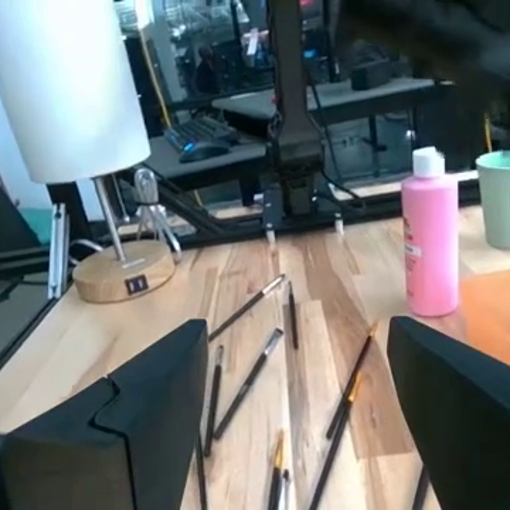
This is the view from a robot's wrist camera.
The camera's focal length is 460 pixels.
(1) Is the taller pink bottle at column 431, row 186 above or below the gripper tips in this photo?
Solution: above
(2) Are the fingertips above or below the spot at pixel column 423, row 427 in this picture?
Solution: above
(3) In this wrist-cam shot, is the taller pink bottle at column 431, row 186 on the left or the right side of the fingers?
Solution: right
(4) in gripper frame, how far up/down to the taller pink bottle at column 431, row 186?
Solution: 30 mm down
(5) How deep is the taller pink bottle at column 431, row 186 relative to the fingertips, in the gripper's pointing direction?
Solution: around 308 mm
